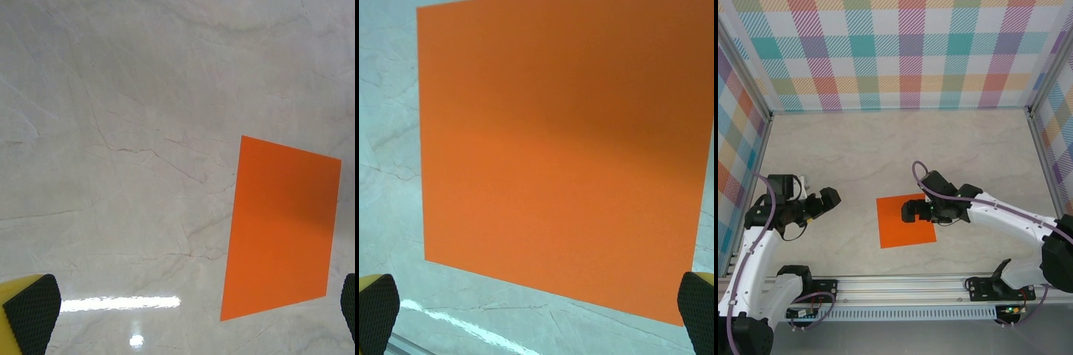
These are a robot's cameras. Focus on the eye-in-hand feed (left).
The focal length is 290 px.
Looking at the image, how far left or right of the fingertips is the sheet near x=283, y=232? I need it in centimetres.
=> Best guess: 10.0 cm to the right.
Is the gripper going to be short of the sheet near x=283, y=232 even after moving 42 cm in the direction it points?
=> no
